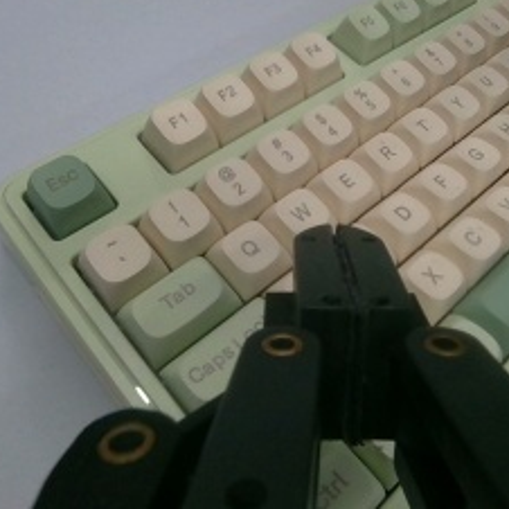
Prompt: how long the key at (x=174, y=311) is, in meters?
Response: That's around 0.026 meters.

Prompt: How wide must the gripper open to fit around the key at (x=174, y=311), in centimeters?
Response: Maybe 1.6 centimeters.

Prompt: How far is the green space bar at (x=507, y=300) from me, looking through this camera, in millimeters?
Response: The depth is 133 millimeters.

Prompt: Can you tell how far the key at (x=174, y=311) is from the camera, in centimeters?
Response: 12.1 centimeters.

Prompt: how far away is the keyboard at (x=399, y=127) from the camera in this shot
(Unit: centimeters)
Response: I'd estimate 16.4 centimeters.

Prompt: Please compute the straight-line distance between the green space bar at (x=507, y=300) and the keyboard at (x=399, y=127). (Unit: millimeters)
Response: ~66 millimeters

